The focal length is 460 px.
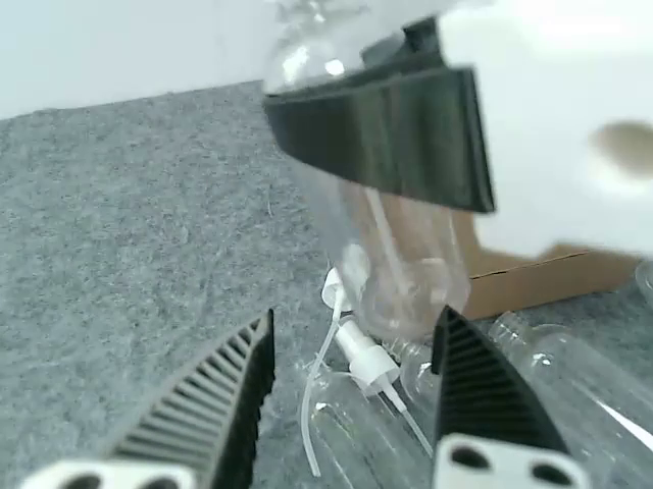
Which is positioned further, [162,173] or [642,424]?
[162,173]

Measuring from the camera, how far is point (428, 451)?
0.709ft

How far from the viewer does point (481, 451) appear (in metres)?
0.075

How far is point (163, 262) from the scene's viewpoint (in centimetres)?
27.9

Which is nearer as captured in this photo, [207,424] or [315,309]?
[207,424]

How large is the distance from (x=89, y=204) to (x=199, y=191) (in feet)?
0.246

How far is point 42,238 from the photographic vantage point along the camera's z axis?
0.970 feet

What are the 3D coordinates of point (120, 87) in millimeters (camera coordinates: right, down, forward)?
(-199, -158, 450)

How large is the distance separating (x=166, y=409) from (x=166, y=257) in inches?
8.13

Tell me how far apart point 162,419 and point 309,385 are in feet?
0.503

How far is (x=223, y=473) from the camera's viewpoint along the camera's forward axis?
79mm

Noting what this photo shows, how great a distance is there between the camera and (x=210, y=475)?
0.074 m

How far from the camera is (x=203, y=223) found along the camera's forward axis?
11.77 inches

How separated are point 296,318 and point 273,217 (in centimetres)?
7.7

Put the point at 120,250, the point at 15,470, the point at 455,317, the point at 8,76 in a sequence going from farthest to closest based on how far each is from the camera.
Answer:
1. the point at 8,76
2. the point at 120,250
3. the point at 15,470
4. the point at 455,317

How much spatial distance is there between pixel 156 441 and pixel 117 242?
0.236 metres

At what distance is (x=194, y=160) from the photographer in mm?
348

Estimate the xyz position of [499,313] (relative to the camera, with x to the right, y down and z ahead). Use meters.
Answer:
(0.104, 0.039, 0.276)

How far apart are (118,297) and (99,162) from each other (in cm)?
13.9

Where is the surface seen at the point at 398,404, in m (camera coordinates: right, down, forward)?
(0.036, 0.077, 0.228)

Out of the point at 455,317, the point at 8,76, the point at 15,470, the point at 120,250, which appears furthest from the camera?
the point at 8,76

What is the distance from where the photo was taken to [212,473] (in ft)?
0.245
